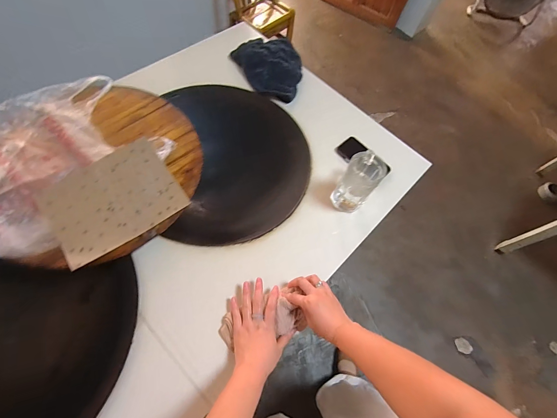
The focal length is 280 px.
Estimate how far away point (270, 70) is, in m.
0.842
